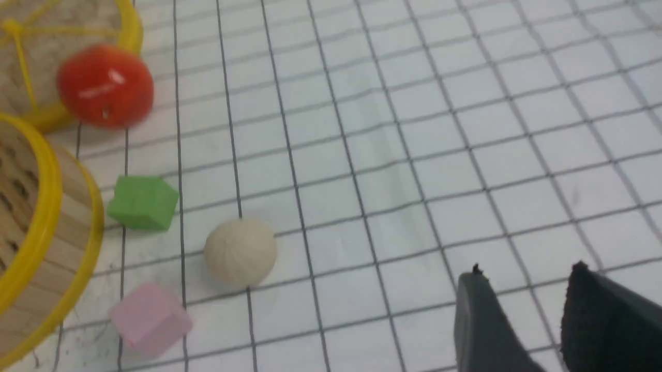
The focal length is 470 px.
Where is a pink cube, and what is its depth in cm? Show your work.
Position in the image: (150, 318)
Edge pixels: (130, 294), (170, 346)
Apparent size = √((170 − 130)² + (346 − 294)²) = 66 px
Actual size ≈ 4.6 cm
Distance = focal length × actual size ÷ apparent size = 470 × 4.6 ÷ 66 = 32.8 cm
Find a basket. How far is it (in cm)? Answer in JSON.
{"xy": [51, 204], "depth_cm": 33.3}
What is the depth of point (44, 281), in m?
0.328
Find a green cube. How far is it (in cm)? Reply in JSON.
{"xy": [143, 203], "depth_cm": 35.3}
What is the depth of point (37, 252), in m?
0.316
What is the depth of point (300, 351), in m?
0.317
